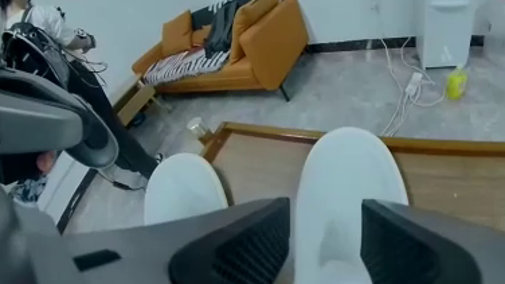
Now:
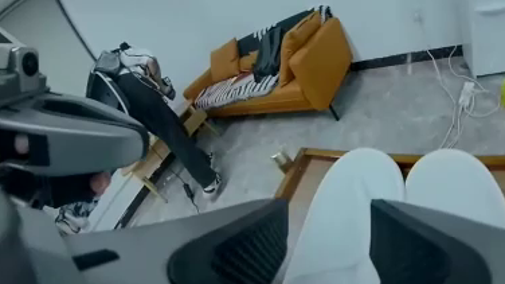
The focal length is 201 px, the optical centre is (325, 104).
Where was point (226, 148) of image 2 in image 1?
[174, 126]
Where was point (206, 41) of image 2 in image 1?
[159, 11]
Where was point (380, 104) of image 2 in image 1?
[331, 87]
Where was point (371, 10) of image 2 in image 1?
out of view
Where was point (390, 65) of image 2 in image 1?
[344, 50]
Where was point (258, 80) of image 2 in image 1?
[209, 55]
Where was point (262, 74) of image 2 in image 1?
[213, 50]
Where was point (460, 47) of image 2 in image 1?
[413, 39]
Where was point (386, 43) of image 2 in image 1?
[342, 28]
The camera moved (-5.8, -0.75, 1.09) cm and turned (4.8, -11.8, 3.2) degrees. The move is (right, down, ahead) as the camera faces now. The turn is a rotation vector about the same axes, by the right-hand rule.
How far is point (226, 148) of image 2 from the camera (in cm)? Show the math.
Match in image 1: (174, 126)
Lens distortion: too large to triangulate
Depth by eye ≈ 176.9 cm
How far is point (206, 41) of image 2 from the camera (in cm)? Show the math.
Match in image 1: (159, 11)
Lens distortion: too large to triangulate
Depth by eye ≈ 219.6 cm
